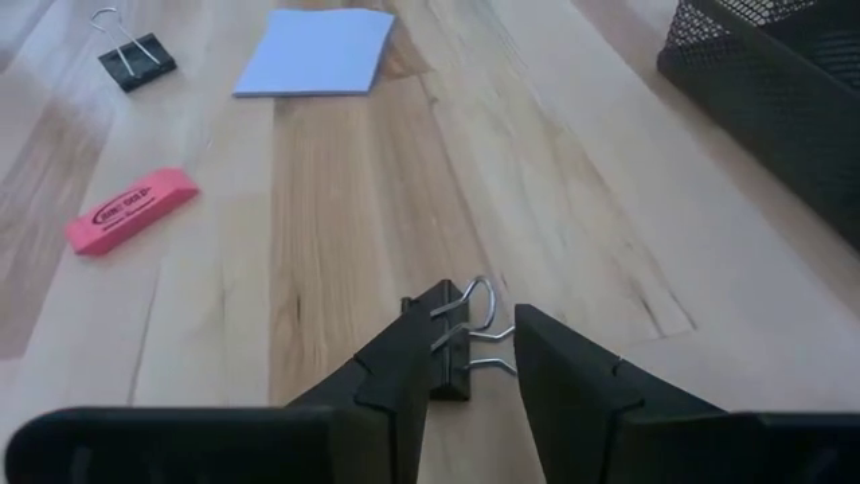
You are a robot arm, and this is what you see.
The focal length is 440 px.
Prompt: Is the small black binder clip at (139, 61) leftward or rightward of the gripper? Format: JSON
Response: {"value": "left"}

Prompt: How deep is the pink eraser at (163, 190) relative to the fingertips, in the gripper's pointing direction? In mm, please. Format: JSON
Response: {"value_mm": 83}

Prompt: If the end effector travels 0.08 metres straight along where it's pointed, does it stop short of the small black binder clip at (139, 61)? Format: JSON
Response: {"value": true}

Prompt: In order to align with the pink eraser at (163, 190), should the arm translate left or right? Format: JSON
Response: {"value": "left"}

